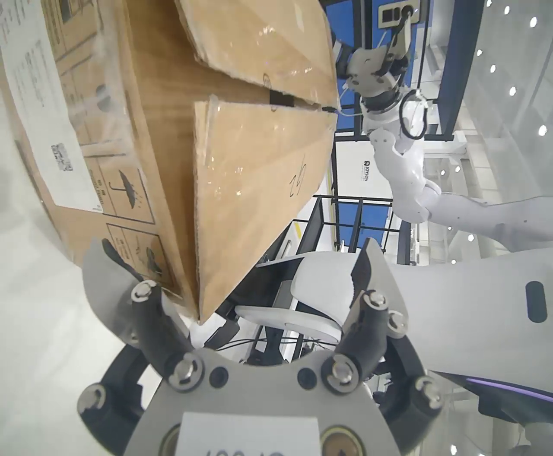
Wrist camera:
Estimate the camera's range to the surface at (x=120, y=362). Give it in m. 0.074m
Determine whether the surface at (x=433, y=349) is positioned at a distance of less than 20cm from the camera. no
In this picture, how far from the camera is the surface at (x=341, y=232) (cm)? 362.7cm
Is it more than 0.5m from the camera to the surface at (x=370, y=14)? yes
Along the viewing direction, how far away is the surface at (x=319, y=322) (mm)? 504mm
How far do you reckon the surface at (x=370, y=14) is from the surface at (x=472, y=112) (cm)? 550.8cm
